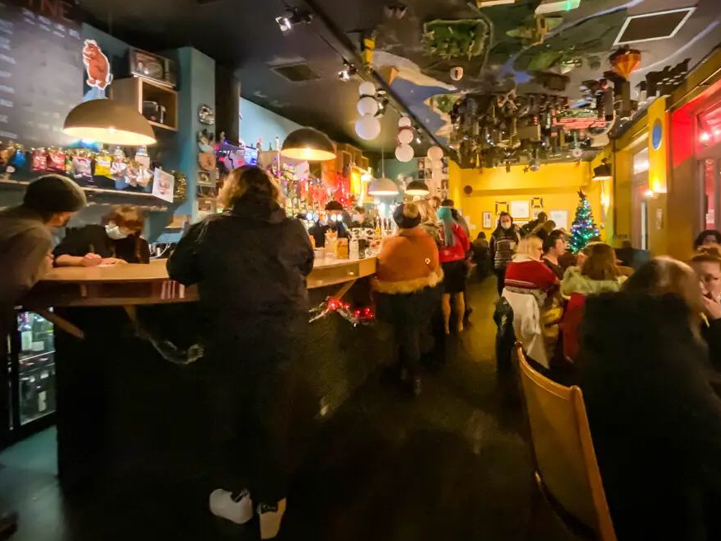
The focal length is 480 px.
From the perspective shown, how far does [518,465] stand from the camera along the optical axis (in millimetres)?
2827

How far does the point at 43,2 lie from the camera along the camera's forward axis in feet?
12.3

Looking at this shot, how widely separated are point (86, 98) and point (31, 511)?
3.38 metres

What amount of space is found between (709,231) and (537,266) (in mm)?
2563

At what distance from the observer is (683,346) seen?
1.40m

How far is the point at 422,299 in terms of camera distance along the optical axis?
3.96 m

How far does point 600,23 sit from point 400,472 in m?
4.38

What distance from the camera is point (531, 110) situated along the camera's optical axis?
724 cm

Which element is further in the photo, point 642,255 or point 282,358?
point 642,255

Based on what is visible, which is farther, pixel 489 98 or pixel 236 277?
pixel 489 98

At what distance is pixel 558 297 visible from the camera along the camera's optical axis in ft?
11.1

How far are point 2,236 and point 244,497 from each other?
1.61 meters

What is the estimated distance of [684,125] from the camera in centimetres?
627

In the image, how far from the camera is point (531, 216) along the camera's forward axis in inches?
598

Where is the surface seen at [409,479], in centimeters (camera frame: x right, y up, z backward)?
(28, -116, -270)

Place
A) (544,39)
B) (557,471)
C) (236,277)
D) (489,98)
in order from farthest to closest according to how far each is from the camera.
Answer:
(489,98)
(544,39)
(236,277)
(557,471)

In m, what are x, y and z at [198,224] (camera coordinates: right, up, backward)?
(-0.71, 0.20, -2.12)

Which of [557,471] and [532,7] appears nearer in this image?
[557,471]

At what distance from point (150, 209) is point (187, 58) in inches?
62.3

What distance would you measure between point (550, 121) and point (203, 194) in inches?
225

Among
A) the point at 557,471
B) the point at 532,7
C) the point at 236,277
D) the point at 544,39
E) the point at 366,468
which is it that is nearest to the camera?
the point at 557,471

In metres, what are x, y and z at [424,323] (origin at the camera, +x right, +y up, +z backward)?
(0.57, -0.47, -4.24)

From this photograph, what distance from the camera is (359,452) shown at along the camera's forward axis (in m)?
3.01
